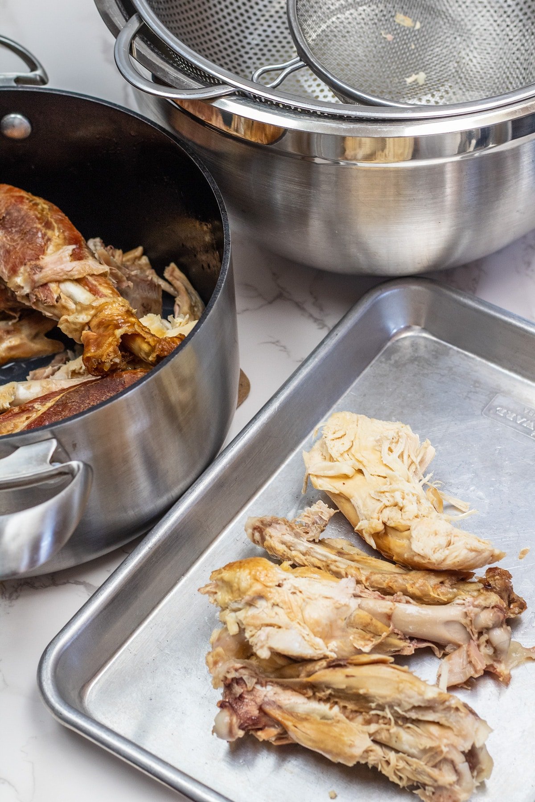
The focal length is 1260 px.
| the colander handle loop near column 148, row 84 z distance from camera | 915 millimetres |
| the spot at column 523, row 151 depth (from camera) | 934 millimetres |
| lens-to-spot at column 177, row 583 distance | 935 millimetres |
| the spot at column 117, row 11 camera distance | 1001 millimetres |
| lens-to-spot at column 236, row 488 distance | 968 millimetres |
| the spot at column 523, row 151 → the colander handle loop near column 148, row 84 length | 279 millimetres |
